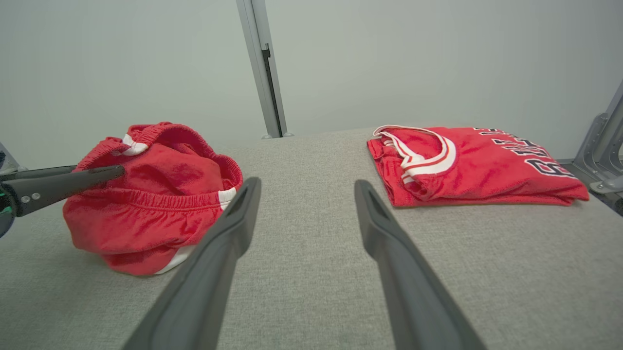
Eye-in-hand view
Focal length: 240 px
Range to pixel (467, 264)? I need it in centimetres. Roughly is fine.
20 centimetres
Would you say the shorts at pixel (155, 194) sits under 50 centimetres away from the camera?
yep
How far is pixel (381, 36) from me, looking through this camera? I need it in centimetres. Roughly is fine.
60 centimetres
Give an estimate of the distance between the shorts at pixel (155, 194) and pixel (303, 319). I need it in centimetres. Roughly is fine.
18 centimetres
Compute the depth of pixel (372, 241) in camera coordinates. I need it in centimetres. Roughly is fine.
8 centimetres
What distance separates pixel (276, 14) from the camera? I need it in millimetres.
577 millimetres
